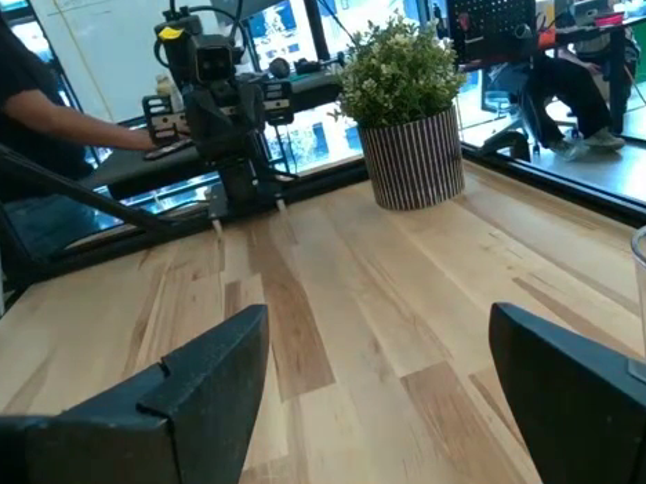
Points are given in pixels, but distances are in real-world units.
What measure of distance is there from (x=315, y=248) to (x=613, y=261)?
0.326m

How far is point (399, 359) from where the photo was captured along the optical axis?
1.131 ft

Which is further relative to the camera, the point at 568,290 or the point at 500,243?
the point at 500,243

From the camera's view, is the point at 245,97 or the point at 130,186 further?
the point at 130,186

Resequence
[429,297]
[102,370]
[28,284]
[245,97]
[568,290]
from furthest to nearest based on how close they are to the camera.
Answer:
[28,284] → [245,97] → [102,370] → [429,297] → [568,290]

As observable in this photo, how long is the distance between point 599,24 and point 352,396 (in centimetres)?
263.9

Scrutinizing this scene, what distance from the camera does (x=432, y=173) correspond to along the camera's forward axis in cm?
57.5

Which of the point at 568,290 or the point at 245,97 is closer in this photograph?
the point at 568,290

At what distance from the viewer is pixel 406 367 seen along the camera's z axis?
0.335 meters

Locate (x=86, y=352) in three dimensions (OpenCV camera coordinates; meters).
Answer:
(-0.251, 0.117, 0.483)

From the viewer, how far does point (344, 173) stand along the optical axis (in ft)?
2.563

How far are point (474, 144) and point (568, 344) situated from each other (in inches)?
27.42

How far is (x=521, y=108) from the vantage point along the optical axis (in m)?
2.817

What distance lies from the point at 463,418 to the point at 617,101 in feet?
9.563

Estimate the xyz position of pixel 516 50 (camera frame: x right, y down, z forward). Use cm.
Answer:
(106.2, -104.9, 240.0)

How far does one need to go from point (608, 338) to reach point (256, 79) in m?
0.479

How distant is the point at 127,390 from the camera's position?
2.58 inches

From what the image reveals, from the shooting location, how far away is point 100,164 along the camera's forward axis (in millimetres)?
1263

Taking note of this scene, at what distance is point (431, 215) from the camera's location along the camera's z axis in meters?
0.567

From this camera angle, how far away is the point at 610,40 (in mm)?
2397

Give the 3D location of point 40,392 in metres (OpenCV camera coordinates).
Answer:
(-0.271, 0.145, 0.437)

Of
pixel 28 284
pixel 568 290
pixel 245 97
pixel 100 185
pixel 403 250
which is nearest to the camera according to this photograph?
pixel 568 290

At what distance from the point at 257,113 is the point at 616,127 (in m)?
2.794
